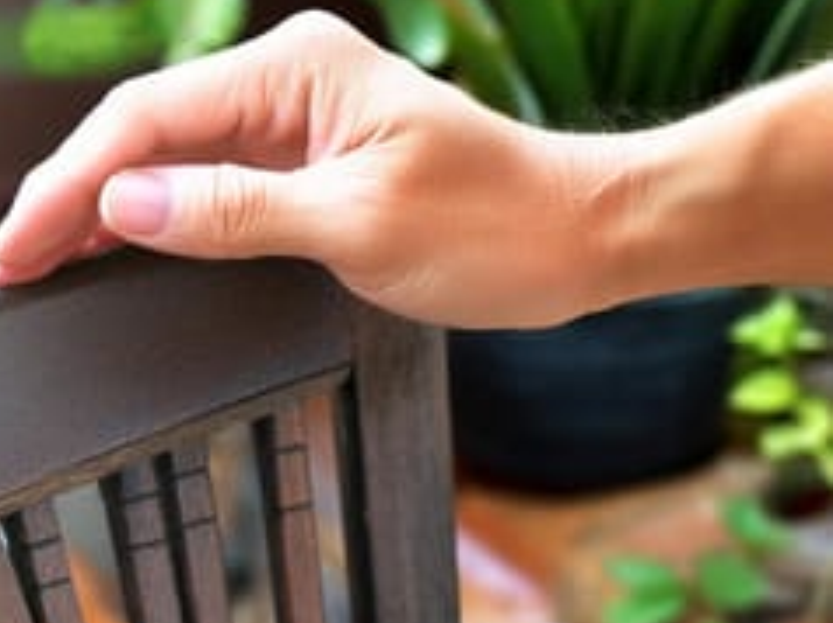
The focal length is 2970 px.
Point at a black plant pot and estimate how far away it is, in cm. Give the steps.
Location: (596, 393)
Opposite edges: (456, 432), (729, 358)
Span in pixels = sqrt((729 - 456)^2 + (432 - 358)^2) = 283 px
True span ≈ 15.0 cm
Depth = focal length * true span / span in pixels = 2970 * 15.0 / 283 = 157.4 cm
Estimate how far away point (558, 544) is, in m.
1.599
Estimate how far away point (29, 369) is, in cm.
93.3
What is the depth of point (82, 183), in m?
0.946
